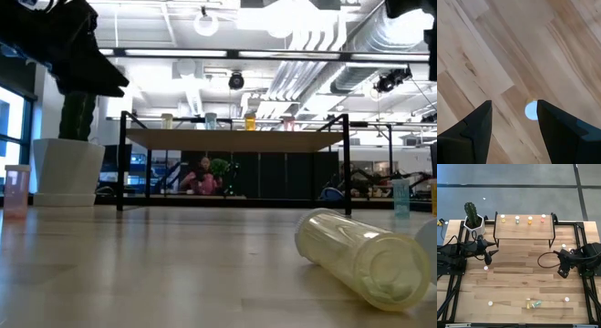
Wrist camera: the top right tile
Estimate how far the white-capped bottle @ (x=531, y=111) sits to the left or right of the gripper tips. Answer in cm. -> Right 3.1 centimeters.
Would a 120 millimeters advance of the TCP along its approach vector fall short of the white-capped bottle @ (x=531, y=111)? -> No.
